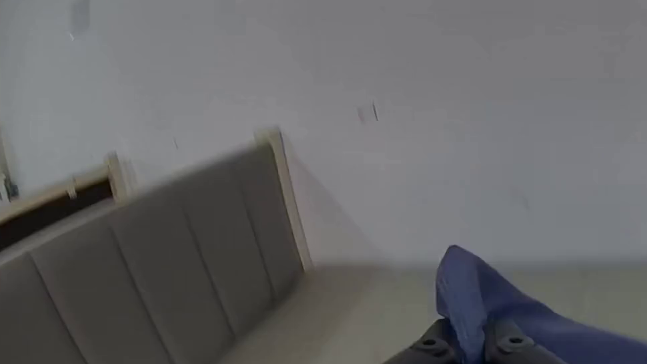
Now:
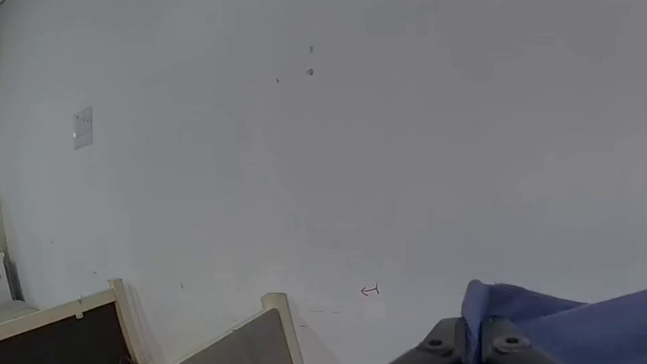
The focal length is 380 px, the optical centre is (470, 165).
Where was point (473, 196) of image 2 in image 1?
[477, 10]
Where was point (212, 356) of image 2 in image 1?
[198, 182]
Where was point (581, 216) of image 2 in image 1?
[588, 33]
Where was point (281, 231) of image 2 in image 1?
[279, 65]
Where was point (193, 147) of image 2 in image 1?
out of view
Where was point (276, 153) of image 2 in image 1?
out of view
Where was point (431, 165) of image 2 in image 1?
out of view
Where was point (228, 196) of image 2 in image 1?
[226, 39]
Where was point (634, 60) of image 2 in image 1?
out of view
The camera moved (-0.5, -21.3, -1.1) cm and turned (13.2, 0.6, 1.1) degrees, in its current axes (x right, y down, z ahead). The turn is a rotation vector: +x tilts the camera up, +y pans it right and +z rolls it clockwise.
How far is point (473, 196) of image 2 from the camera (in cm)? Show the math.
Same point in image 1: (477, 10)
Lens distortion: too large to triangulate
Estimated depth: about 83.2 cm
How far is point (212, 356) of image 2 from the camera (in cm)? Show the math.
Same point in image 1: (198, 182)
Lens distortion: too large to triangulate
Estimated depth: about 60.9 cm
